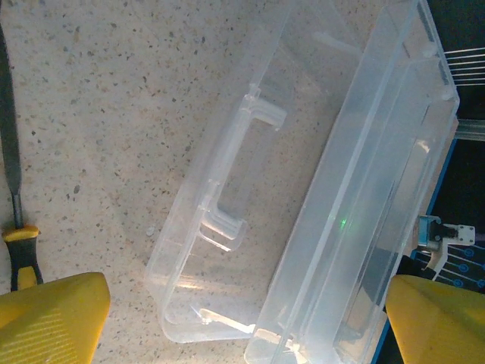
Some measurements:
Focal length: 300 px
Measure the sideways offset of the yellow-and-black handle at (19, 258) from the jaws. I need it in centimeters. left: 13
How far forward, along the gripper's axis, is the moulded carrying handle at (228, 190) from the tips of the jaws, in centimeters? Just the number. 17
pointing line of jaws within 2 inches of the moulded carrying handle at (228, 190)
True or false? False.
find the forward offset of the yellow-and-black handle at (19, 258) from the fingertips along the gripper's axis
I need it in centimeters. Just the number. 6
